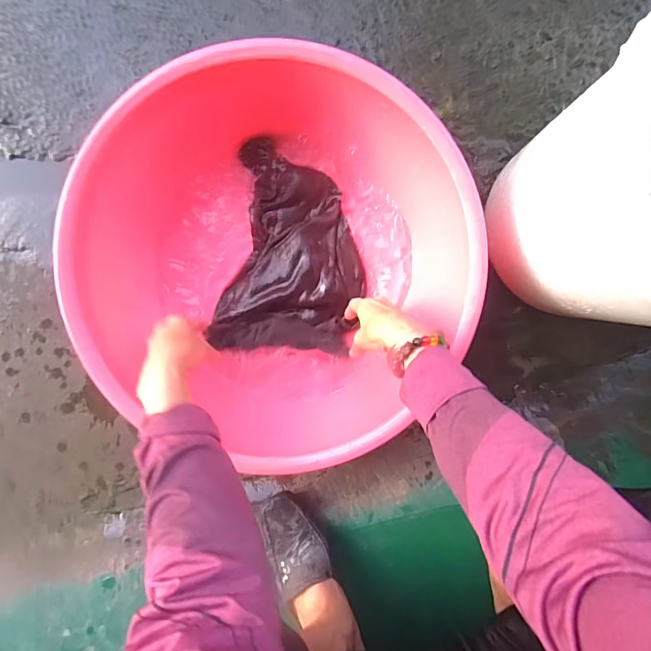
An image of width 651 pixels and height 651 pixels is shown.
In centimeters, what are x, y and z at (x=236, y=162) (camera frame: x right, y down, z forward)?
(-12.5, -22.9, 59.3)

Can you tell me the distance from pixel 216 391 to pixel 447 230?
381 mm

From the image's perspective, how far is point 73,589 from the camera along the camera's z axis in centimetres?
59.6

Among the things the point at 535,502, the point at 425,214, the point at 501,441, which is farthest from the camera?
the point at 425,214

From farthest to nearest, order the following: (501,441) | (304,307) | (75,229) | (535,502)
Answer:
1. (304,307)
2. (75,229)
3. (501,441)
4. (535,502)

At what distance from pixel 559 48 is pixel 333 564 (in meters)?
0.802

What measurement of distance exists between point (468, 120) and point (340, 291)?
1.031ft

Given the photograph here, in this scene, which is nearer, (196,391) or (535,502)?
(535,502)

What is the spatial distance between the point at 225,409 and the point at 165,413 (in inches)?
9.49

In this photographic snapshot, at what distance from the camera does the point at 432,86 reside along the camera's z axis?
24.13 inches

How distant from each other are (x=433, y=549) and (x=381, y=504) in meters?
0.089

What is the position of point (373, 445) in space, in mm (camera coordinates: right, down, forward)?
(55, 138, 484)

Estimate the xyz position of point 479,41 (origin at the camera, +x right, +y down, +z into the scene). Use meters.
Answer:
(0.225, -0.415, 0.613)

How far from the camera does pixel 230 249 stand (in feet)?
1.965

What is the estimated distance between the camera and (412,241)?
0.597 metres

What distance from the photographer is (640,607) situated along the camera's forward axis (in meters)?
0.213

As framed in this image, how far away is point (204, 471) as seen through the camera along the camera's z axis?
1.154 feet

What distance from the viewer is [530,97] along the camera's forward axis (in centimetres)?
61.8

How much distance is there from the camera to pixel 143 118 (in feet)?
1.579

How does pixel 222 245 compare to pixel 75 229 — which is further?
pixel 222 245

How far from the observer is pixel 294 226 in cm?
59.5

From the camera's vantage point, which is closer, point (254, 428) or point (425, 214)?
point (425, 214)

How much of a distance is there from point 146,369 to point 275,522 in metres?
0.293
